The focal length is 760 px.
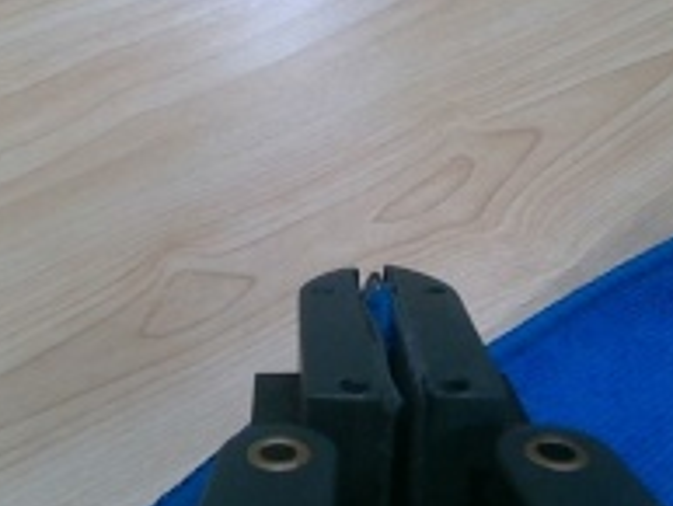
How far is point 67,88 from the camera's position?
0.22m

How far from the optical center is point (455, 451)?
0.08m

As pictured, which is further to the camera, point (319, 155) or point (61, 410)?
point (319, 155)

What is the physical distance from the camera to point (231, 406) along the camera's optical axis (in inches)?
6.67

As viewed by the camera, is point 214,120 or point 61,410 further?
point 214,120

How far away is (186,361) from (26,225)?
0.06 m

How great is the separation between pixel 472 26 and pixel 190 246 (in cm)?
12.5

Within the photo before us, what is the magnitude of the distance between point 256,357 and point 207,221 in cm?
4.1

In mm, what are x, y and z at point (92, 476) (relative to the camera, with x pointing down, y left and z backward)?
(48, 52, -157)

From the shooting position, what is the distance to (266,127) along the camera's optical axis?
21.9 centimetres

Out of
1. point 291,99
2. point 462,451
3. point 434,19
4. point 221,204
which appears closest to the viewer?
point 462,451

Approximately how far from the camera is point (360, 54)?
0.24 meters

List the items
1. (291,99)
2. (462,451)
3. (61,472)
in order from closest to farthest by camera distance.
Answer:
1. (462,451)
2. (61,472)
3. (291,99)

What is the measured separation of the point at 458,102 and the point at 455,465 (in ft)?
0.56

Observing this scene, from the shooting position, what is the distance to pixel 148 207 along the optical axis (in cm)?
19.8

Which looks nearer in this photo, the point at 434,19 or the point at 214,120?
the point at 214,120

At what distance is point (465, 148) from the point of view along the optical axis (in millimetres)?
223

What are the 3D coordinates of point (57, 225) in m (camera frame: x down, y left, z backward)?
(-0.007, 0.072, -0.191)

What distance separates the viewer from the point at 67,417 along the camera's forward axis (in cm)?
16.4

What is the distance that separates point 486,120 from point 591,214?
4.2 centimetres

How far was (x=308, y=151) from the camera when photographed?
21.5 centimetres

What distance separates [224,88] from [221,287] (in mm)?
69

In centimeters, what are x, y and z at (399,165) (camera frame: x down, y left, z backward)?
(-2.4, -1.7, -21.6)
